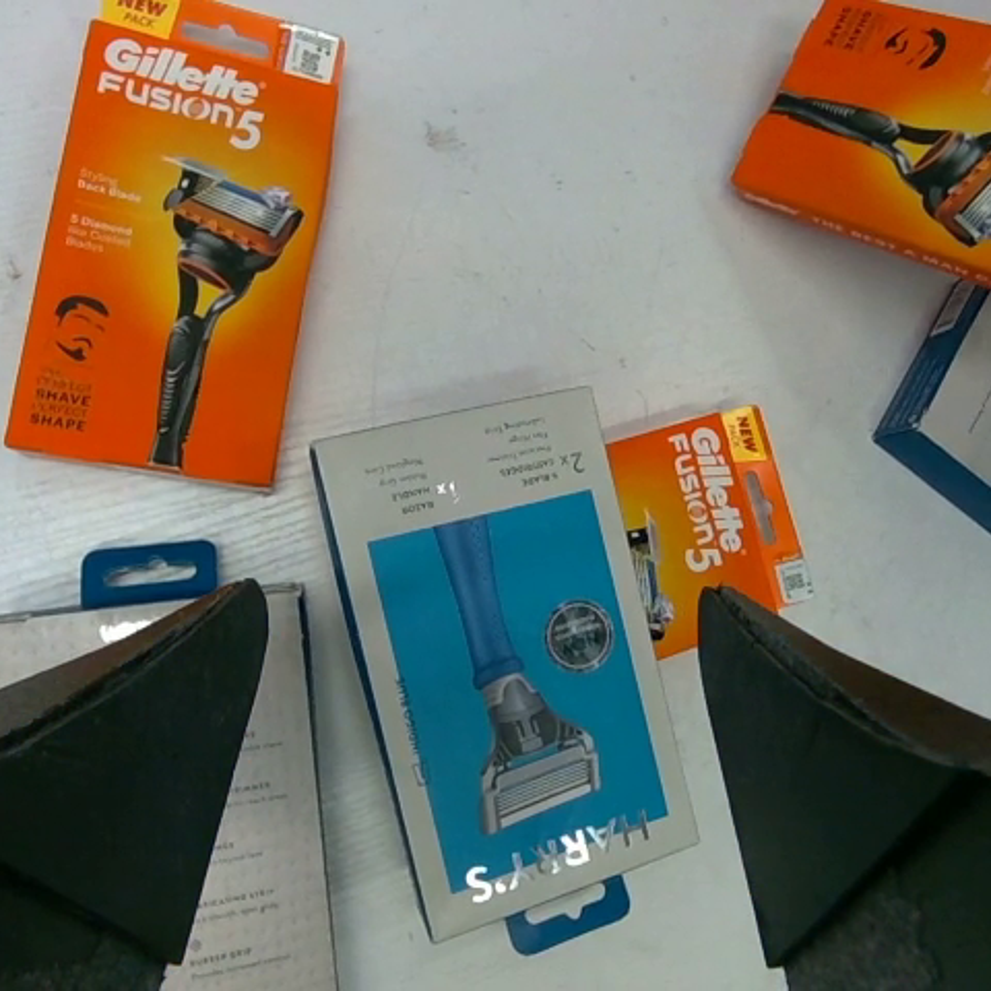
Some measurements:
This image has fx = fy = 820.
Is the small orange Gillette box located at [197, 160] on the left or right of the gripper as seen in the photo?
left

Is the thin orange pack located at [702, 496] on the left or right of the gripper as seen in the photo?
right

what depth is the small orange Gillette box located at [197, 160] at
Give it in cm. Digits only.
32.6

Robot self-check: advance 30 centimeters in gripper direction; still short of the thin orange pack located at [702, 496]? Return a boolean.
False

